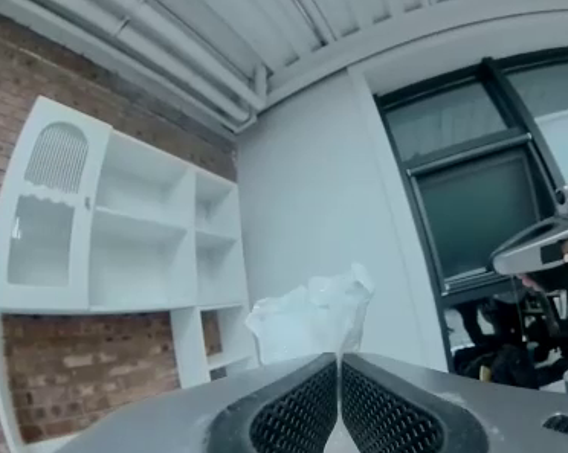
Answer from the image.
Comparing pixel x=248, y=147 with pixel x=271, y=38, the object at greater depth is pixel x=248, y=147.
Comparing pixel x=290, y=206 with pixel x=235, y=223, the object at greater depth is pixel x=290, y=206.
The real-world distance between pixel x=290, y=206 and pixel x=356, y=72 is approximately 3.4 feet.
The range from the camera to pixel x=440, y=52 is 3.7 feet.
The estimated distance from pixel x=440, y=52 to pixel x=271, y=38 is 3.8 feet.
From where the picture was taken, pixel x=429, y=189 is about 4.2 feet away.
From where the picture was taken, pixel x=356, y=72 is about 4.5 feet away.
